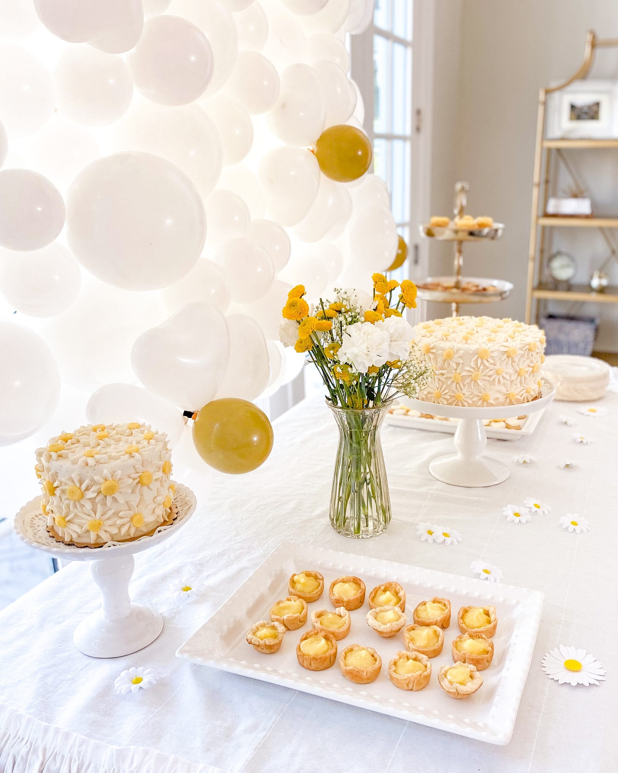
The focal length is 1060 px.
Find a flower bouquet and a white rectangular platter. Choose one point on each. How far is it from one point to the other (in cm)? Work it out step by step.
Flower bouquet: at (358, 385), depth ≈ 138.7 cm
White rectangular platter: at (377, 694), depth ≈ 113.2 cm
Difference across the image ≈ 33.0 cm
Depth difference = 138.7 - 113.2 = 25.5 cm
Total distance = √(difference across the image² + depth difference²) = √(33.0² + 25.5²) = 41.7 cm
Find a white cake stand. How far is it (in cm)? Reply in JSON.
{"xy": [110, 580], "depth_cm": 123.3}
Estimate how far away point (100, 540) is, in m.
1.17
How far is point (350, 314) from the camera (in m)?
1.35
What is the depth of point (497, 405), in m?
1.58
